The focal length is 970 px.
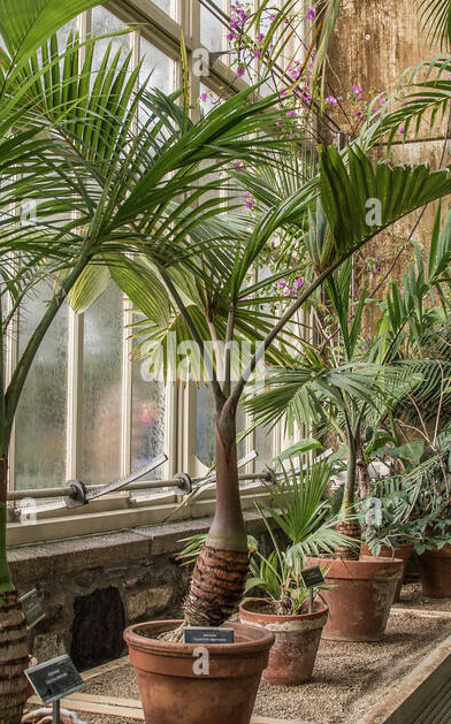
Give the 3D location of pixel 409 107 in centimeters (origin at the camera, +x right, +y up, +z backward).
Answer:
(43, 59, -230)

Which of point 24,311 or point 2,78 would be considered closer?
point 2,78

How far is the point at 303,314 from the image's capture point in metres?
4.77

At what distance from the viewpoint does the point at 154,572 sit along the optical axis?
3.12 m

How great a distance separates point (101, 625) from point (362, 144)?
169cm

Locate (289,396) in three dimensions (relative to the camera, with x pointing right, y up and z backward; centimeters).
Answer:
(17, -9, -254)

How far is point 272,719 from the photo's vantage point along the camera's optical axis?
79.9 inches

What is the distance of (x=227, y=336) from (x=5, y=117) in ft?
2.56

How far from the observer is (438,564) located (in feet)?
12.7

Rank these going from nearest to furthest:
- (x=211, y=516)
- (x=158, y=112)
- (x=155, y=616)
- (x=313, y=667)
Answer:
(x=158, y=112), (x=313, y=667), (x=155, y=616), (x=211, y=516)

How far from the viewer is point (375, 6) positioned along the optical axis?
555cm

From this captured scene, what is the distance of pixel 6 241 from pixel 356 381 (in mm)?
1138

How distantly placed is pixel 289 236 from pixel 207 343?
0.46 meters

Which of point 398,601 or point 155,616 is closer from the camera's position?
point 155,616

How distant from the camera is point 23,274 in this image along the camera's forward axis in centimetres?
161

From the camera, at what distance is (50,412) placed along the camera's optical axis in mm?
2846

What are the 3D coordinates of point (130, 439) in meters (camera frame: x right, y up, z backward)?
(-0.32, -0.26, -3.28)

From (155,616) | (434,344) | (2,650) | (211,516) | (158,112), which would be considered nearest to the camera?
(2,650)

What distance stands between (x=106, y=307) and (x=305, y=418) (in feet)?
2.54

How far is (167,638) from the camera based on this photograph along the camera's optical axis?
1.86 m

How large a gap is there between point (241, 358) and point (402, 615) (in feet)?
5.00

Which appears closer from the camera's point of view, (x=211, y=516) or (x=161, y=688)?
(x=161, y=688)

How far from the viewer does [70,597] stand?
2.67 metres
